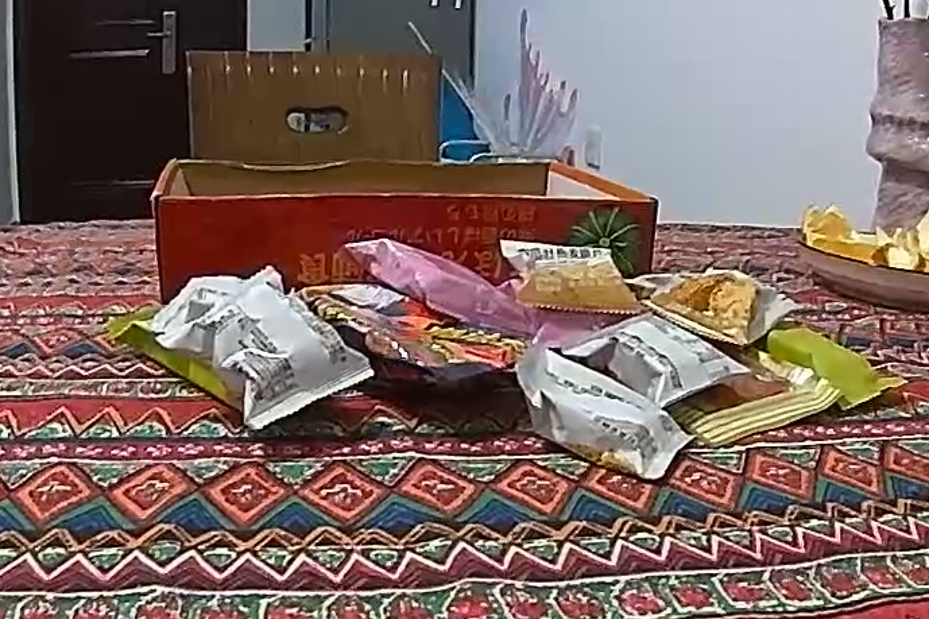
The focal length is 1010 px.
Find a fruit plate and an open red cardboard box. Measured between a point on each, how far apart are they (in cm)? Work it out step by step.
Fruit plate: pixel (901, 254), depth ≈ 67.0 cm
Open red cardboard box: pixel (401, 213), depth ≈ 62.1 cm
Gap across the image ≈ 38.4 cm
Depth gap = 67.0 − 62.1 = 4.9 cm
Straight-line distance = √(gap across the image² + depth gap²) = √(38.4² + 4.9²) = 38.7 cm
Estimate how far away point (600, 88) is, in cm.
212.1
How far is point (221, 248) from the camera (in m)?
0.617
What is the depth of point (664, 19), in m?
1.765
